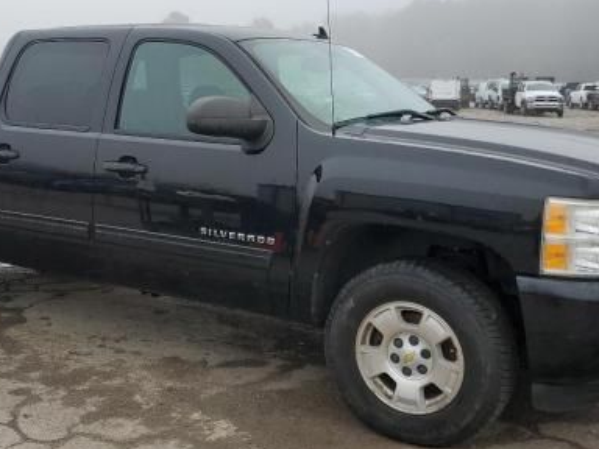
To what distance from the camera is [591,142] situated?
12.5ft

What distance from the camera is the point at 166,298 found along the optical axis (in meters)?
5.78

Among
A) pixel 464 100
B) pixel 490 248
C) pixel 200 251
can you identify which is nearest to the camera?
pixel 490 248

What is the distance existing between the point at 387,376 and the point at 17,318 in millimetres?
2795

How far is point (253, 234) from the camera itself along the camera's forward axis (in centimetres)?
384

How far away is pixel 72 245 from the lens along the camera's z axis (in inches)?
176

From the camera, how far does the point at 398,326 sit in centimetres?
351

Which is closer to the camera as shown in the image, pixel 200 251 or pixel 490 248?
pixel 490 248

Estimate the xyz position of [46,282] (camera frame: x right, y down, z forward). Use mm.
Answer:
(-1939, 448, 6265)

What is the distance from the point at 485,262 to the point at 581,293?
0.51m

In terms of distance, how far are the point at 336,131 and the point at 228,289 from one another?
0.92m

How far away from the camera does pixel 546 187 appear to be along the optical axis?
321cm

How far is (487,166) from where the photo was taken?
10.9 ft

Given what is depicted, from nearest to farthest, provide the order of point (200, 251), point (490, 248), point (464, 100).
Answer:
1. point (490, 248)
2. point (200, 251)
3. point (464, 100)

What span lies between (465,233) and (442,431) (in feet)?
2.71

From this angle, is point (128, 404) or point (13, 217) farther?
point (13, 217)

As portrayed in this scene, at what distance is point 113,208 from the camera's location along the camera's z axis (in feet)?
14.0

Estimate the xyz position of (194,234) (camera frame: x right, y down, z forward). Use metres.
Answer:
(-0.51, 0.05, 4.00)

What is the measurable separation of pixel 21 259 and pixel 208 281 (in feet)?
4.51

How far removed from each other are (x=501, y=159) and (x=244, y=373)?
1.85 m

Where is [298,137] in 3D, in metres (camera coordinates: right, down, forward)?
(0.00, -0.39, 3.75)

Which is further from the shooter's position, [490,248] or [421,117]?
[421,117]

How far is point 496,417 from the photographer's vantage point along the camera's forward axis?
11.3 ft
